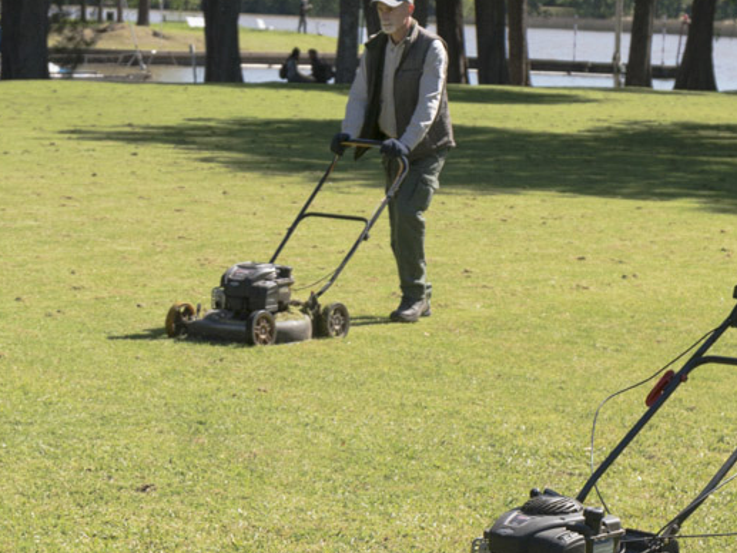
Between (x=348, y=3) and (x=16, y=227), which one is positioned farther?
(x=348, y=3)

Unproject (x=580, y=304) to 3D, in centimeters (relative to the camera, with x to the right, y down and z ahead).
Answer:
(147, 19, 1230)

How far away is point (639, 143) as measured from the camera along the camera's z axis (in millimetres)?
29054

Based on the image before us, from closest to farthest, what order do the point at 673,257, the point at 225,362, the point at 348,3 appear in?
the point at 225,362, the point at 673,257, the point at 348,3

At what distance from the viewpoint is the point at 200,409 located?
870cm

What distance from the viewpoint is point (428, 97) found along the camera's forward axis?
1082cm

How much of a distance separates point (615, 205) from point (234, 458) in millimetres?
12123

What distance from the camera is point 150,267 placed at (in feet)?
43.9

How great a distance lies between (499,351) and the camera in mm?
10463

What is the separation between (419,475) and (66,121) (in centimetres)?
2237

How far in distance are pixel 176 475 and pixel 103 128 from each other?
2095 cm

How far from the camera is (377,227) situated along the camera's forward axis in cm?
1669

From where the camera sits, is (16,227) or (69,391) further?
(16,227)

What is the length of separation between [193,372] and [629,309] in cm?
371

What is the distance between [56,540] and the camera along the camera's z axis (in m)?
6.45

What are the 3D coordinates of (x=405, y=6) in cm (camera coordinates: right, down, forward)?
(22, -162, 1062)

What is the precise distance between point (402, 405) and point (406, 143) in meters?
2.34

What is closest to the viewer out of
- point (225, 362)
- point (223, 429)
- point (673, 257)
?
point (223, 429)

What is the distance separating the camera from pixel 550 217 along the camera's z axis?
17.9 m

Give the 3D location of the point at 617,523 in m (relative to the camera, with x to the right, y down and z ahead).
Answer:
(0.77, 0.77, 5.49)

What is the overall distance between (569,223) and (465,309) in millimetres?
5725

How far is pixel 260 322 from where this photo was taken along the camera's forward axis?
10236mm

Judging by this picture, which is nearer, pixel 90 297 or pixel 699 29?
pixel 90 297
